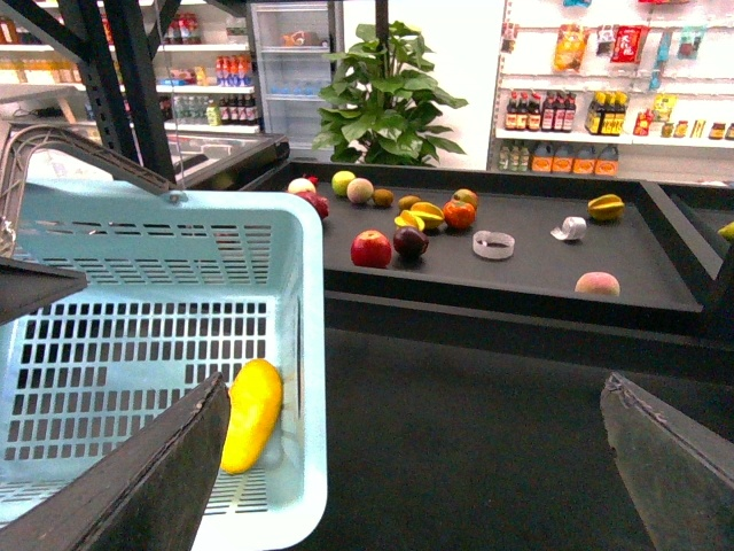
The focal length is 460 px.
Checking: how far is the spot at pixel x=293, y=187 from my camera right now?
Roughly 1.351 m from the viewpoint.
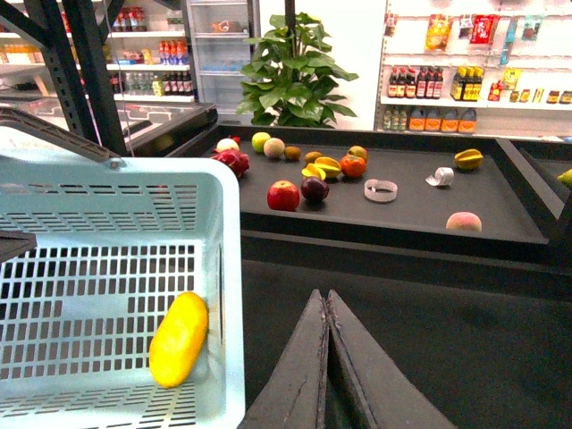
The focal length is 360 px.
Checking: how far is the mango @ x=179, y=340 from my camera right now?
Roughly 0.453 m from the viewpoint.
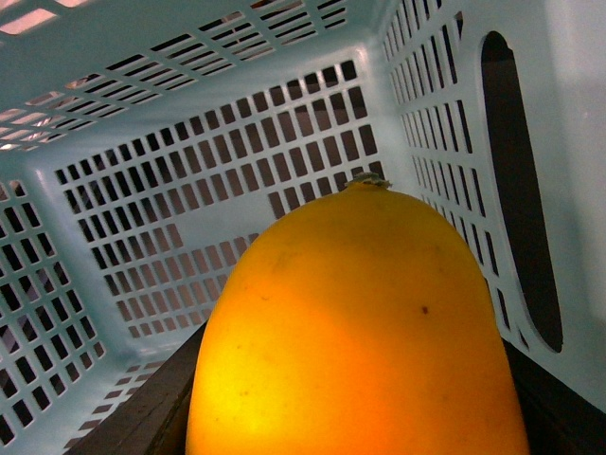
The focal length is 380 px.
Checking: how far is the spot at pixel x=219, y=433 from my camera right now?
Roughly 0.063 m from the viewpoint.
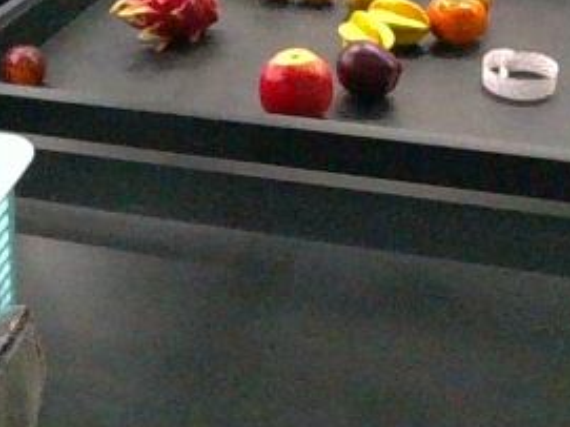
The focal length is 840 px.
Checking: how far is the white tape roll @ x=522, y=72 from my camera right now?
Roughly 1.123 m from the viewpoint.
